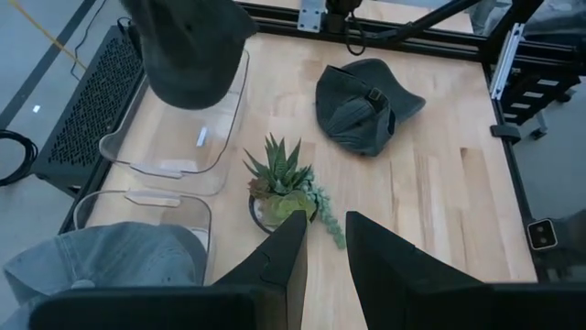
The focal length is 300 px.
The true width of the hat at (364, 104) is seven inches.
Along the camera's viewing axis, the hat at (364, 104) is twenty-two inches out.
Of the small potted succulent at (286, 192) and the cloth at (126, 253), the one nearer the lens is the cloth.
